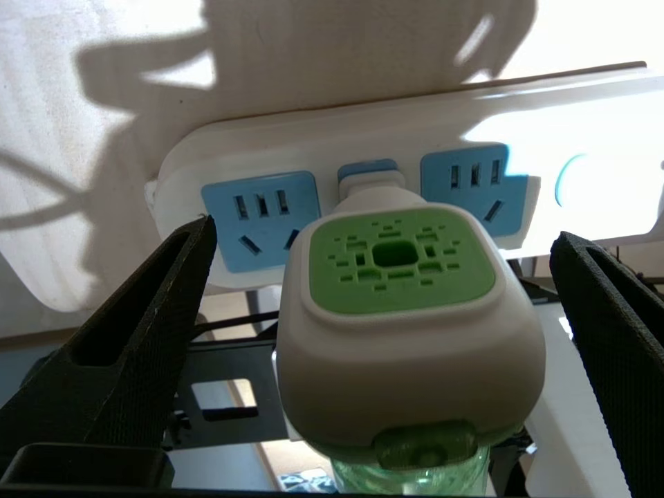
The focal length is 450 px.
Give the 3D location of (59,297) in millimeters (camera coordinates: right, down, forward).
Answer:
(-118, 21, 200)

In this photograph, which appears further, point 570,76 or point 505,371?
point 570,76

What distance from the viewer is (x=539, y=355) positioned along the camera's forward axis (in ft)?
0.250

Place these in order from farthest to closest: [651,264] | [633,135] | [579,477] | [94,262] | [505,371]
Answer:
[651,264] > [579,477] > [94,262] > [633,135] > [505,371]

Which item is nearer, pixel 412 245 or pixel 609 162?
pixel 412 245

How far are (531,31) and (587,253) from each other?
0.082 metres

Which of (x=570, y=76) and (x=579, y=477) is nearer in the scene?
(x=570, y=76)

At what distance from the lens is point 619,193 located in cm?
14.8

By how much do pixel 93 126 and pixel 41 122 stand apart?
0.016m

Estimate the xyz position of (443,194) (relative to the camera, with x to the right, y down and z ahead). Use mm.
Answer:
(36, -18, 146)

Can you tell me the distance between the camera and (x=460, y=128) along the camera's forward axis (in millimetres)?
137

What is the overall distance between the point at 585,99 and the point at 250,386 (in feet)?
1.208

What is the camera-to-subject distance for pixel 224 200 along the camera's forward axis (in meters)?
0.144

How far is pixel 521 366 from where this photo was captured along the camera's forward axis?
0.246ft

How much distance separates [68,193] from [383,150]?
0.388 feet

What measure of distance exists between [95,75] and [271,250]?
0.080m

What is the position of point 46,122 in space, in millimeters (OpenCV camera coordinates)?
(-96, -43, 157)

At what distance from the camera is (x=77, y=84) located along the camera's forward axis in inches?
5.92

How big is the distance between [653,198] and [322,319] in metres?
0.135

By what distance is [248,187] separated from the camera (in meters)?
0.142

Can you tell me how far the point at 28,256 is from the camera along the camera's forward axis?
0.610 feet

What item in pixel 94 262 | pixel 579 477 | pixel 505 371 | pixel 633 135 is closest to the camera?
pixel 505 371

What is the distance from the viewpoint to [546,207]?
0.497 feet
